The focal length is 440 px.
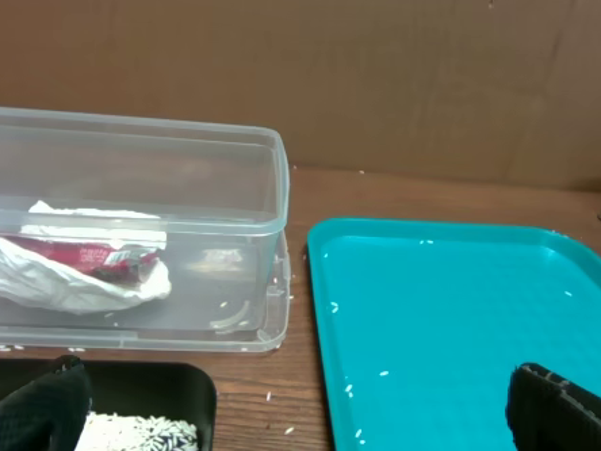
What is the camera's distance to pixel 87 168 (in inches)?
16.92

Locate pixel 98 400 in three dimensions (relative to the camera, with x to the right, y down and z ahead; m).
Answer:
(-0.117, 0.101, 0.252)

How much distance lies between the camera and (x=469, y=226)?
0.48 m

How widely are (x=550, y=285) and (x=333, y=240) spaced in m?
0.21

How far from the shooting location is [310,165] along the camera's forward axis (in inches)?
24.33

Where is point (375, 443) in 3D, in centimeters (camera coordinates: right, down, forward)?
(4.5, 13.1, 26.3)

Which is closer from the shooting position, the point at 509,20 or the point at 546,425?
the point at 546,425

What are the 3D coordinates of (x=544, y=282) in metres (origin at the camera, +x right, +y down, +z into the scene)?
(0.239, 0.056, 0.427)

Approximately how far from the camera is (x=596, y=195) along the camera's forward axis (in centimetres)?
63.3

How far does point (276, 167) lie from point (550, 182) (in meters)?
0.48

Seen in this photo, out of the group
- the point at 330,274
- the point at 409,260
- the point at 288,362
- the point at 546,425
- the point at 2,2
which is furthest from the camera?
the point at 2,2

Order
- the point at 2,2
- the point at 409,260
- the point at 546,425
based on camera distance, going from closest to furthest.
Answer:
the point at 546,425
the point at 409,260
the point at 2,2

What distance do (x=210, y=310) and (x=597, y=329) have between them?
1.068 ft

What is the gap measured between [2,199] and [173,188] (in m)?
0.17

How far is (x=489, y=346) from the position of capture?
0.34m

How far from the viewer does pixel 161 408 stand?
10.10 inches

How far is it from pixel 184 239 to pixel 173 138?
0.592 ft

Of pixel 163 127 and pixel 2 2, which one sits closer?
pixel 163 127

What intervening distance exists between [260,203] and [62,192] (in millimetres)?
200

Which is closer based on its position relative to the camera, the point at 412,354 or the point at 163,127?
the point at 412,354

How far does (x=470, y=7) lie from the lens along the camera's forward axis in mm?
515

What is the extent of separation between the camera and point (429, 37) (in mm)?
531

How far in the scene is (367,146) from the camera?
60.4 centimetres
